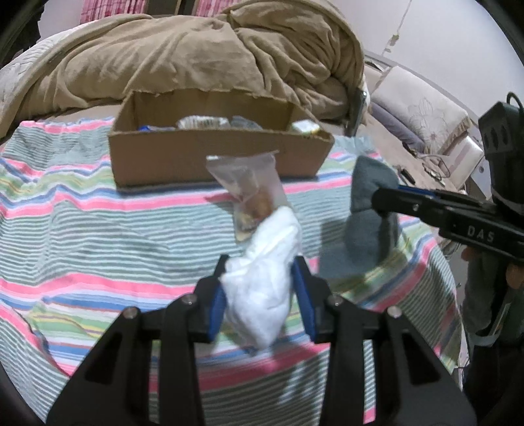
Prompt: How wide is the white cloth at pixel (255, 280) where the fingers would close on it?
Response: Close to 0.038 m.

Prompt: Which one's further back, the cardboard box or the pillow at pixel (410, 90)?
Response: I think the pillow.

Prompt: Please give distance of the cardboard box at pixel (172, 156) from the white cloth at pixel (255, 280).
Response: Just about 0.138 m.

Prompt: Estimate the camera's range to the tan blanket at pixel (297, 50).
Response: The tan blanket sits about 0.397 m away.

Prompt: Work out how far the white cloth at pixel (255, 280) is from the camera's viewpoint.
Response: The depth is 0.102 m.

